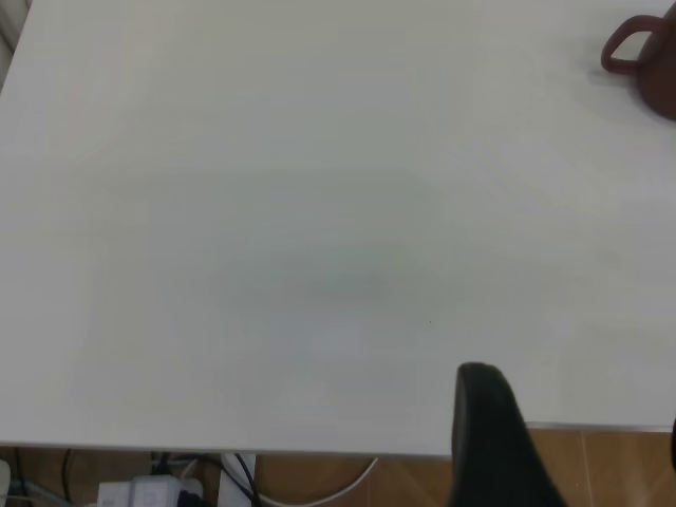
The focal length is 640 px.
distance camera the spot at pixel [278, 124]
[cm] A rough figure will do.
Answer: 56 centimetres
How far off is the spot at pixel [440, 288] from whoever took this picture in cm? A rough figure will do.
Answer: 49 centimetres
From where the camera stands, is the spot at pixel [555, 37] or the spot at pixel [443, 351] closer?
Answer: The spot at pixel [443, 351]
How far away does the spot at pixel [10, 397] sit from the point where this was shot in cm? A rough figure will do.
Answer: 46 centimetres
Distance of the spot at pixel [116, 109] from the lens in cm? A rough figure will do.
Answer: 56 centimetres
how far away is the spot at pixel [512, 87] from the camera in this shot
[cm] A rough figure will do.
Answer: 58 centimetres
